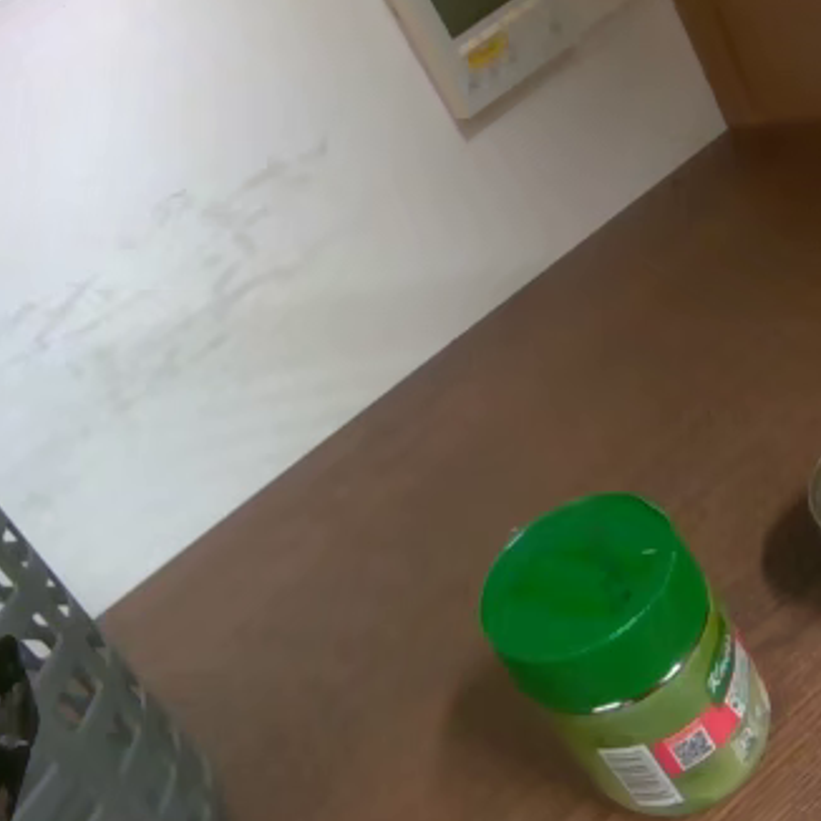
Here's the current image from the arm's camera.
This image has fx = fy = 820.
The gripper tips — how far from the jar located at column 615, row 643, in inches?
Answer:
approximately 5 in
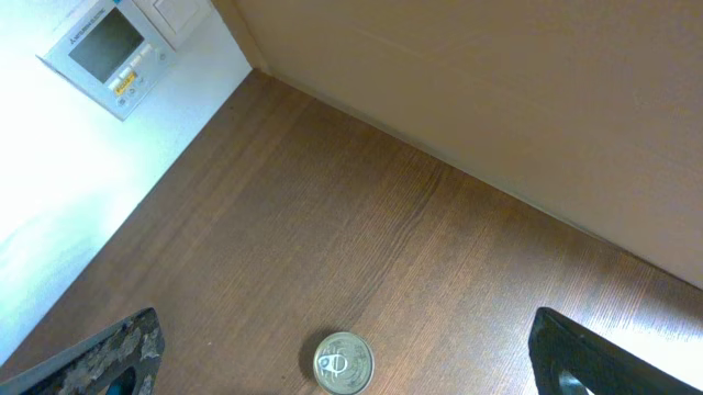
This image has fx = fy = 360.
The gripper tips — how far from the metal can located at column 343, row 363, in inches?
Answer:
approximately 15 in
